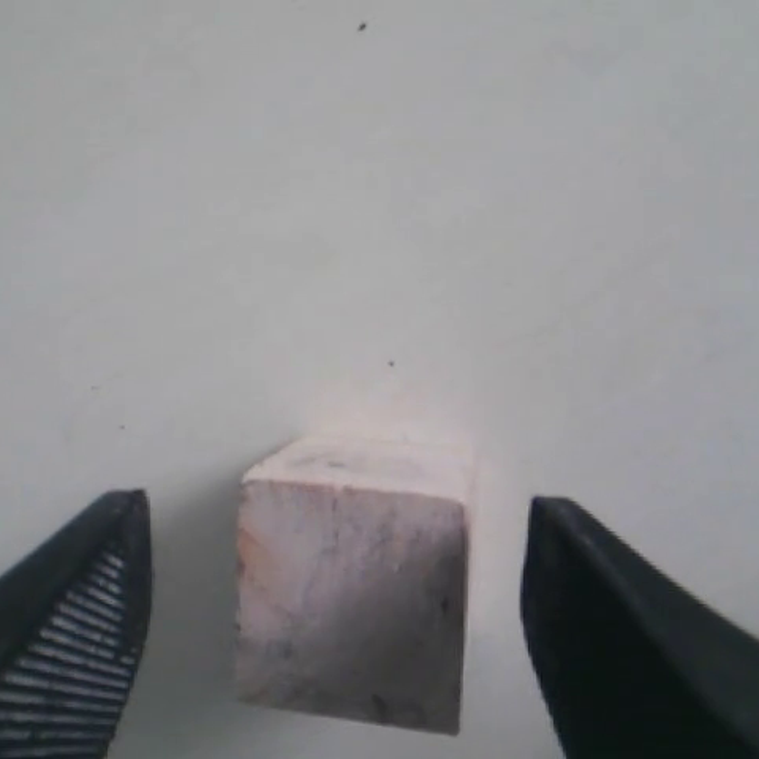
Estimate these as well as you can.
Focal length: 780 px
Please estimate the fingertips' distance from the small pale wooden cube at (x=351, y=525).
Distance is 0.2 inches.
